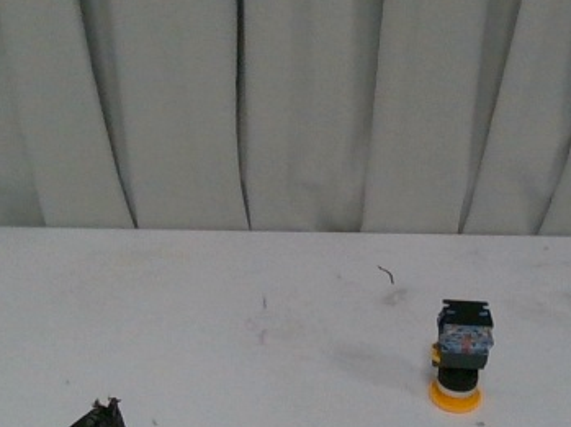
Where in the image do you see the yellow button, and how far from the camera (in centimeters)?

x=460, y=357, 45 cm

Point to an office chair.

The camera can't see the office chair from here.

